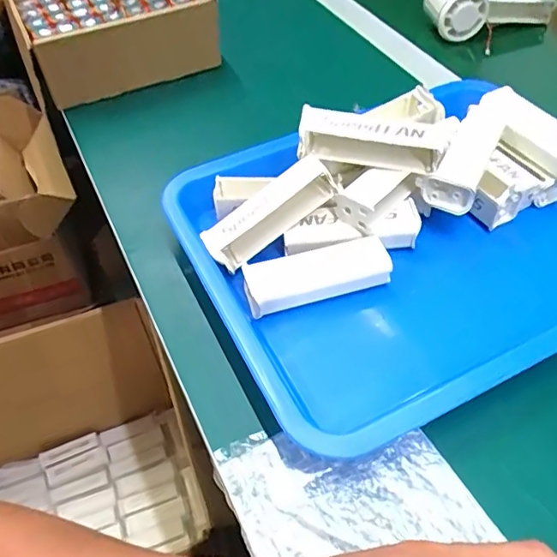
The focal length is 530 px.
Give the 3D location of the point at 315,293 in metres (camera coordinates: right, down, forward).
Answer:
(0.026, 0.010, 0.365)

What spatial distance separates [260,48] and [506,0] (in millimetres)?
298

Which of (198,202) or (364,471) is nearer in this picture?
(364,471)

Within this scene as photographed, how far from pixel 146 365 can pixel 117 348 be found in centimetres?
7.1

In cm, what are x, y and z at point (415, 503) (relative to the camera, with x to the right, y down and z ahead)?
(7.5, 12.4, 29.2)

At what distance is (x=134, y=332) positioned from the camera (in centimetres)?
88.1

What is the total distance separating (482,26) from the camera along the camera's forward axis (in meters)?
0.626

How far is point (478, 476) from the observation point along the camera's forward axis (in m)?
0.309

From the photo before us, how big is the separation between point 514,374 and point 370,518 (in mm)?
116

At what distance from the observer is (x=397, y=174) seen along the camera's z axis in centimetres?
38.8

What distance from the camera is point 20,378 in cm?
88.4

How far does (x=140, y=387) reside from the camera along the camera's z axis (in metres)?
0.982

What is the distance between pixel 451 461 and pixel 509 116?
28.9 cm

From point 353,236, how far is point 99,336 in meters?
0.609

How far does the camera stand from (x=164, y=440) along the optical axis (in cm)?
99.0

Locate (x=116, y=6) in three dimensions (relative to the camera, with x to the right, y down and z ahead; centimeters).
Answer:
(-16.2, -27.1, 52.7)

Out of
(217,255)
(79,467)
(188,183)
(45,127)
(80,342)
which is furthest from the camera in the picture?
(79,467)

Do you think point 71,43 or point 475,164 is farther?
point 71,43

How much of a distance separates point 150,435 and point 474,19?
0.855m

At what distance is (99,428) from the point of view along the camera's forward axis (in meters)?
1.021

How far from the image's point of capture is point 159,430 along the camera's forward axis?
1.007 m

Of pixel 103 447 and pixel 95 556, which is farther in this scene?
pixel 103 447

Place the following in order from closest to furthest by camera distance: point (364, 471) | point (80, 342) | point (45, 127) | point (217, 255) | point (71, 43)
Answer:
1. point (364, 471)
2. point (217, 255)
3. point (71, 43)
4. point (45, 127)
5. point (80, 342)
